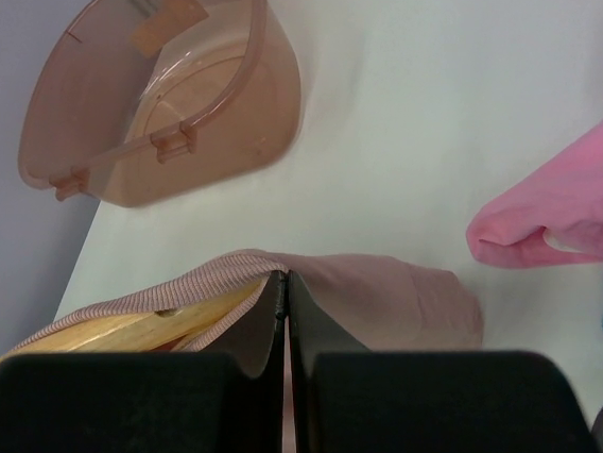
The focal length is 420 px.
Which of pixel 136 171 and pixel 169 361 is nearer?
pixel 169 361

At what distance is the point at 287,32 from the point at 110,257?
451 millimetres

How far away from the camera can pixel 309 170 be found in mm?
535

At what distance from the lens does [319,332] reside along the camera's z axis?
9.2 centimetres

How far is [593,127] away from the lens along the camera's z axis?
1.303ft

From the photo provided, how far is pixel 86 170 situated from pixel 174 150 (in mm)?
139

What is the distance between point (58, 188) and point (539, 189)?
0.539 m

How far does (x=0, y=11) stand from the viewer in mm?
583

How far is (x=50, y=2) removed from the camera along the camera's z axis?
639 mm

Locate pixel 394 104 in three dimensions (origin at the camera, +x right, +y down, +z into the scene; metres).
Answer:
(0.113, -0.148, 0.508)

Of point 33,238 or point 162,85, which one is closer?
point 33,238

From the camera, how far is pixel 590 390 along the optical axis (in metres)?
0.336

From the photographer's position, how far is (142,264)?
0.621 m

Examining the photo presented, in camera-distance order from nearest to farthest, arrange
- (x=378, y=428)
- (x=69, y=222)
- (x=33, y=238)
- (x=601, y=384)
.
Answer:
1. (x=378, y=428)
2. (x=601, y=384)
3. (x=33, y=238)
4. (x=69, y=222)

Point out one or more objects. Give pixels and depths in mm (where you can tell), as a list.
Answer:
- hanger (128, 334)
- brighter pink garment (564, 212): 328 mm
- tub (219, 153): 496 mm
- t-shirt (394, 297)

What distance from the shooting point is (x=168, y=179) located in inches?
21.98

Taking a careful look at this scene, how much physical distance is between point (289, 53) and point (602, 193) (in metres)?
0.395

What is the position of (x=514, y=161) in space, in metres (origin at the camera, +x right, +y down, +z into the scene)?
(0.214, -0.066, 0.421)
